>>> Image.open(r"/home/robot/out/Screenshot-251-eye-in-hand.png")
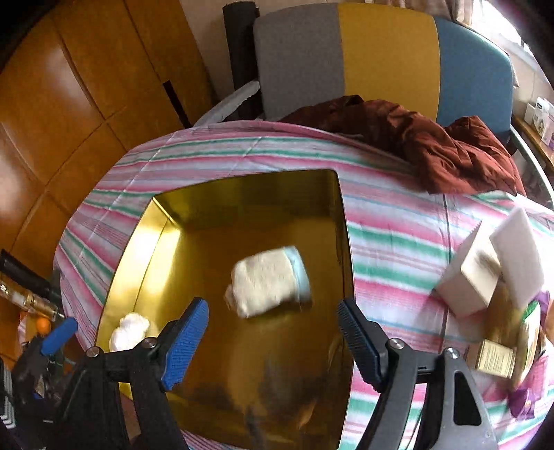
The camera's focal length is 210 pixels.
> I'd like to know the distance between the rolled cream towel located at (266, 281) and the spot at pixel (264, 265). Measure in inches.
0.6
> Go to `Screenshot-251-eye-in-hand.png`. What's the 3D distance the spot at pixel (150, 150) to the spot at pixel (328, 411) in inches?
28.7
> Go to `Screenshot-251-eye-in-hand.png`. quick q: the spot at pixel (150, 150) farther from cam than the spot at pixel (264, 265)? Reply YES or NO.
YES.
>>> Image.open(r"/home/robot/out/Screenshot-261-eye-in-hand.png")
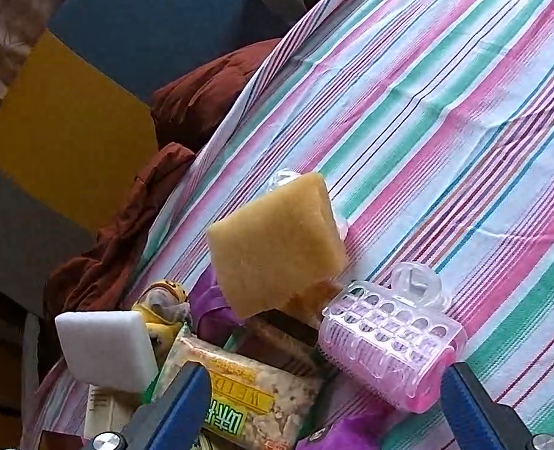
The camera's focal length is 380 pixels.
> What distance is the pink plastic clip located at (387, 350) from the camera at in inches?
5.8
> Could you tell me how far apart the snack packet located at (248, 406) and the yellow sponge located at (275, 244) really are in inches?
3.5
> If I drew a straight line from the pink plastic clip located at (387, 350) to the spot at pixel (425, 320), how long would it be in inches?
0.9
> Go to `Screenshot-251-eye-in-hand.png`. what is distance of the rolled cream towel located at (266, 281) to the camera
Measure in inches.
7.2
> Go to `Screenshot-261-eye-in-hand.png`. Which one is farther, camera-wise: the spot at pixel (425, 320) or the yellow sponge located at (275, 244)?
yellow sponge located at (275, 244)
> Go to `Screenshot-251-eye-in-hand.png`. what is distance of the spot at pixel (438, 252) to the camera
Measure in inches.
7.7
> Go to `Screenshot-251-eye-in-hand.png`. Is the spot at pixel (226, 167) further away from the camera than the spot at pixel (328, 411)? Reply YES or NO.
YES.
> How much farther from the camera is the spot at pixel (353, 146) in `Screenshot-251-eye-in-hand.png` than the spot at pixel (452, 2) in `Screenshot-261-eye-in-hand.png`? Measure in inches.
1.9
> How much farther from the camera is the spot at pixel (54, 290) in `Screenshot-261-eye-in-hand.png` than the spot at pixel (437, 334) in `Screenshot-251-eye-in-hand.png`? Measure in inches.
10.4
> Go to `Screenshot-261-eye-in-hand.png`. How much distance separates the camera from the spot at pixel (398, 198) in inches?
8.8
